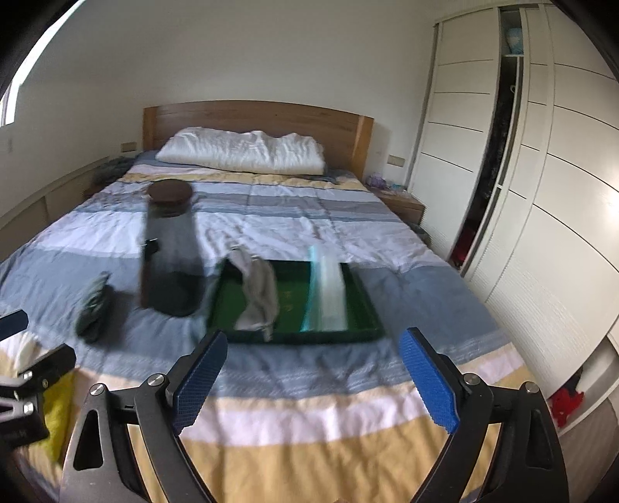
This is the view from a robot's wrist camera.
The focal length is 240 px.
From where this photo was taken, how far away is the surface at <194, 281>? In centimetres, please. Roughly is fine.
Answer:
43cm
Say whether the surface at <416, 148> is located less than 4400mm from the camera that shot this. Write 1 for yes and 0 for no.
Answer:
1
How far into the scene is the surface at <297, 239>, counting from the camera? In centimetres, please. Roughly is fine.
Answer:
73cm
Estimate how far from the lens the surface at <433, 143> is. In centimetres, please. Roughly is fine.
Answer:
158cm
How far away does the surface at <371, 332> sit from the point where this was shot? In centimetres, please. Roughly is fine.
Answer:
44cm
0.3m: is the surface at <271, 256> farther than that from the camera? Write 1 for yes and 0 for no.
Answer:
1
